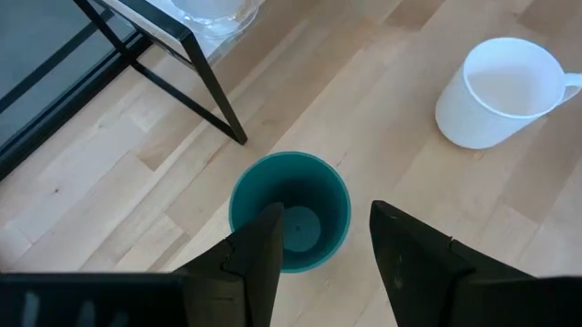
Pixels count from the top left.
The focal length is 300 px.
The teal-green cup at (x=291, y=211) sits 12.8 inches from the camera.
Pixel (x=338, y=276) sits 12.0 inches from the camera.
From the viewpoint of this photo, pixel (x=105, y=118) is 15.3 inches away.
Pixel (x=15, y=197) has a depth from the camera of 14.2 inches.
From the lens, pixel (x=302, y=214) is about 12.7 inches away.
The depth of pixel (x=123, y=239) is 13.1 inches.
